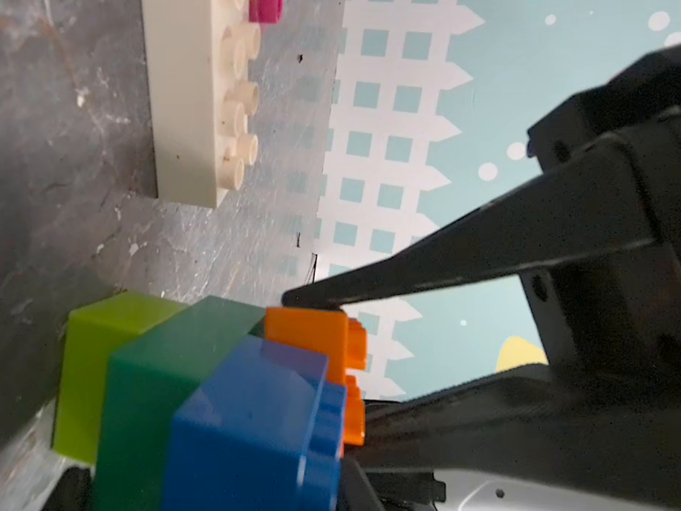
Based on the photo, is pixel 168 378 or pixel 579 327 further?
pixel 579 327

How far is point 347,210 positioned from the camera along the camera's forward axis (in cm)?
70.2

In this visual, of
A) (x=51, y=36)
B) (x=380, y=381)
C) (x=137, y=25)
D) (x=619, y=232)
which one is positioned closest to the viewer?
(x=51, y=36)

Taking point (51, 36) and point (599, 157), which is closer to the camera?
point (51, 36)

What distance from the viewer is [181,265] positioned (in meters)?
0.176

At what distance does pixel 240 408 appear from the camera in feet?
0.300

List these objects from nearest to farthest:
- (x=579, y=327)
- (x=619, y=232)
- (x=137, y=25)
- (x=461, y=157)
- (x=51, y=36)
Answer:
(x=51, y=36), (x=137, y=25), (x=619, y=232), (x=579, y=327), (x=461, y=157)

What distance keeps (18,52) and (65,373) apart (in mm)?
66

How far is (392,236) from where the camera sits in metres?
0.707

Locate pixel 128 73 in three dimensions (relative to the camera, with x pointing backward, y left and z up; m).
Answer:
(-0.112, 0.052, 0.042)

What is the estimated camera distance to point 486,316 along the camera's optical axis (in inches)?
28.94

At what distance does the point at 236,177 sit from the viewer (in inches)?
5.90

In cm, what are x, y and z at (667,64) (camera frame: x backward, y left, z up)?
(-15.2, -7.9, 4.6)

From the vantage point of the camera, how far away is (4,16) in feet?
0.218

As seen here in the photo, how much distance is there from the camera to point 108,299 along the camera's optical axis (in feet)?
0.388

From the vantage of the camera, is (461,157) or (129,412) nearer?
(129,412)

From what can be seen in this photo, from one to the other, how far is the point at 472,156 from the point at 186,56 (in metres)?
0.581

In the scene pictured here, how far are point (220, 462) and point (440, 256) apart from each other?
0.274 ft

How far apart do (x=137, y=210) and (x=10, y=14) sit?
0.221 ft

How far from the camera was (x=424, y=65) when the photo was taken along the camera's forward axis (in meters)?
0.639

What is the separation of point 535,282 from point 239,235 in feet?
0.446

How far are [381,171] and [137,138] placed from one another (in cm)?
57.0

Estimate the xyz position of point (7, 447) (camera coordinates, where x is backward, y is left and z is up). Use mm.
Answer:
(-88, 65, -36)
